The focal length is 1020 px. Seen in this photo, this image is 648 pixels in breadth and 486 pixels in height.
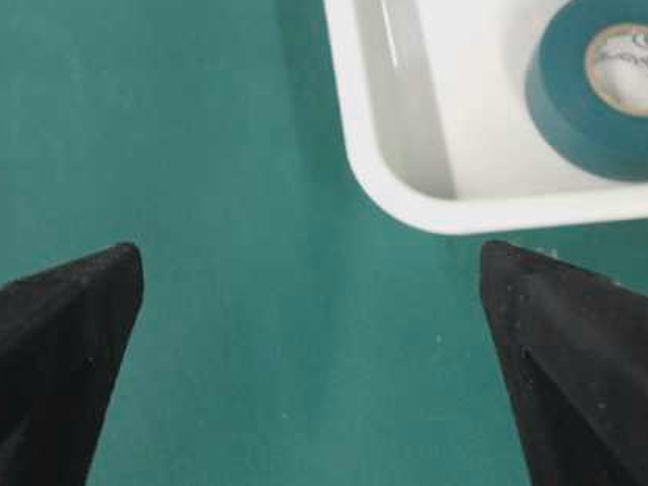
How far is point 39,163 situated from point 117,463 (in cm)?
10.5

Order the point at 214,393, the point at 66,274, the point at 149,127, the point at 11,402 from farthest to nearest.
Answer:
1. the point at 149,127
2. the point at 214,393
3. the point at 66,274
4. the point at 11,402

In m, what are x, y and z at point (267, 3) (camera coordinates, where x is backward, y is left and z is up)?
(-0.374, 0.021, 0.088)

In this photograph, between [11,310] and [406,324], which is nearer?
[11,310]

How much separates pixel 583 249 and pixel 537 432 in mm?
227

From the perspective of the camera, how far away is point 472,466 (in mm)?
313

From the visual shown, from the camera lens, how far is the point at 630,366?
98 mm

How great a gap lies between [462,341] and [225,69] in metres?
0.128

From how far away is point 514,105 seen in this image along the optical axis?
1.197 feet

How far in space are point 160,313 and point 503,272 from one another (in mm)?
202

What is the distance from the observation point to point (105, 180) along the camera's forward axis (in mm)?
341

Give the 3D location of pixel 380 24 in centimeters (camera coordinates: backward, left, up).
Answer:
(-36.9, -2.0, 8.0)

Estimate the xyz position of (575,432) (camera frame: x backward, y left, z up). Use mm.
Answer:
(-127, -31, -24)

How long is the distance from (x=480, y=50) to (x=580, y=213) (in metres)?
0.094

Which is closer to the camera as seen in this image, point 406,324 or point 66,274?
point 66,274

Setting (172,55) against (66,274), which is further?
(172,55)

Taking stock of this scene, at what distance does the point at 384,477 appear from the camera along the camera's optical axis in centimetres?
30.9

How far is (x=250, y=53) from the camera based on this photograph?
365 mm

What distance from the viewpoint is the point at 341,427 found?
314 millimetres

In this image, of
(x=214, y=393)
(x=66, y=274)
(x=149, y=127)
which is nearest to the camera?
(x=66, y=274)

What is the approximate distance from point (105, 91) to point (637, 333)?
278mm

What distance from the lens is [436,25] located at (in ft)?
1.234

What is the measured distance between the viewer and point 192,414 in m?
0.312
